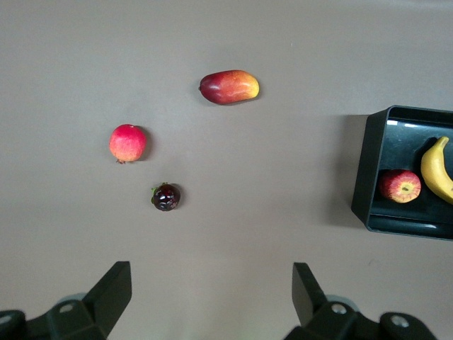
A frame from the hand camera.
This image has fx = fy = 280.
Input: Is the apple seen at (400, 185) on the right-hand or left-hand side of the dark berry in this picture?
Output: right
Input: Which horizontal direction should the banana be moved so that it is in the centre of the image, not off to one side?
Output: left
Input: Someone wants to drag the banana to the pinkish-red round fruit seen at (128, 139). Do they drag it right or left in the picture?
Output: left
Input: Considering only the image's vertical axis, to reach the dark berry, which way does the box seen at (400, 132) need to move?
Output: down
